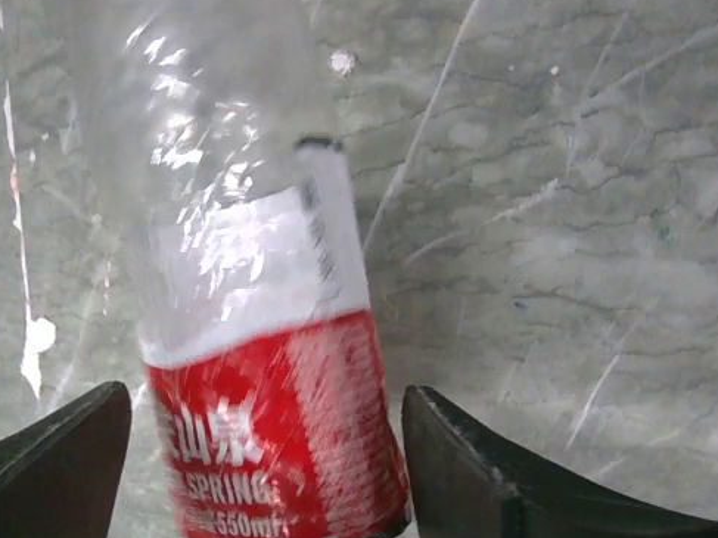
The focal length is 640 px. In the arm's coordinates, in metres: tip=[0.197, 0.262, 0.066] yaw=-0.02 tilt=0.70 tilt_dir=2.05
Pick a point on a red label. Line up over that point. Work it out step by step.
Red label: at (291, 488)
Where the gripper would land: (267, 397)
Offset right in the picture ≈ 0.016 m
Offset up in the picture ≈ -0.006 m
Picture right, in the arm's axes = (cos(yaw), sin(yaw)) = (cos(-0.02), sin(-0.02)) = (1.000, -0.020)
Picture up, in the arm's axes = (-sin(yaw), cos(yaw)) = (0.020, 1.000)
Move = offset right × picture right + offset up × picture up = 0.016 × (1.000, -0.020) + (-0.006) × (0.020, 1.000) = (0.016, -0.006) m
Target = tip + move = (0.197, 0.262) + (0.016, -0.006) = (0.213, 0.256) m
Distance to move = √(0.016² + (-0.006)²) = 0.017 m
Already lined up (within 0.02 m)? 0.017 < 0.02, so yes
